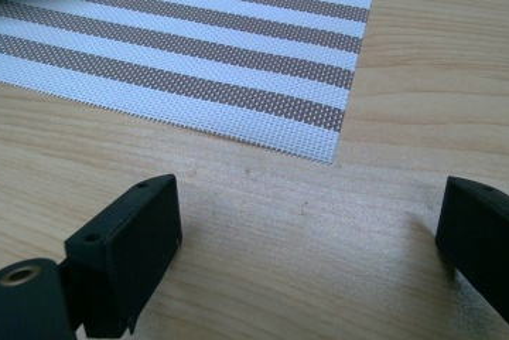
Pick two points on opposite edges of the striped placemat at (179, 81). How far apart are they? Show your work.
Physical size ~ 15.4 cm
Opposite edges: (2, 81), (351, 81)
Size in the image = 351 - 2 = 349 px
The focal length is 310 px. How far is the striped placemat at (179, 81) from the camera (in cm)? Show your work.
Depth = focal length * physical size / size in the image = 310 * 15.4 / 349 = 13.7 cm
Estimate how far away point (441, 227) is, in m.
0.092
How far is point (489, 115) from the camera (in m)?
0.126
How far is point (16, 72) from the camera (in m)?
0.137
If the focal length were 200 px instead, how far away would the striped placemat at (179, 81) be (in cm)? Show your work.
Depth = focal length * physical size / size in the image = 200 * 15.4 / 349 = 8.8 cm
